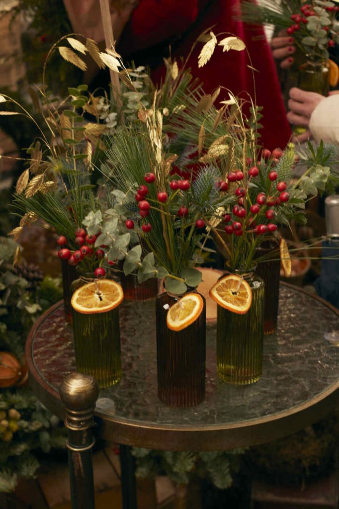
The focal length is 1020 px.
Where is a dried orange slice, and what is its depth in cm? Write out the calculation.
Pixel: (97, 296)
Endpoints: (70, 303), (123, 291)
Apparent span = √((123 − 70)² + (303 − 291)²) = 54 px
Actual span ≈ 7.3 cm
Depth = focal length × actual span ÷ apparent span = 1020 × 7.3 ÷ 54 = 137.9 cm
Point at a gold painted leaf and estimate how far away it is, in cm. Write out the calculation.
Pixel: (207, 50)
Endpoints: (199, 66), (214, 35)
Apparent span = √((214 − 199)² + (66 − 35)²) = 34 px
Actual span ≈ 4.4 cm
Depth = focal length × actual span ÷ apparent span = 1020 × 4.4 ÷ 34 = 132.0 cm
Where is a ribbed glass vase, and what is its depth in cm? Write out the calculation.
Pixel: (241, 338)
Endpoints: (235, 384), (253, 269)
Apparent span = √((253 − 235)² + (384 − 269)²) = 116 px
Actual span ≈ 16.0 cm
Depth = focal length × actual span ÷ apparent span = 1020 × 16.0 ÷ 116 = 140.7 cm
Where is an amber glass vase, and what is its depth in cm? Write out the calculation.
Pixel: (180, 357)
Endpoints: (175, 296), (184, 405)
Apparent span = √((184 − 175)² + (405 − 296)²) = 109 px
Actual span ≈ 14.7 cm
Depth = focal length × actual span ÷ apparent span = 1020 × 14.7 ÷ 109 = 137.6 cm
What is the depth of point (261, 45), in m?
1.883
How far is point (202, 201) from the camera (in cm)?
130.0
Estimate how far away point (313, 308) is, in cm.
165.5
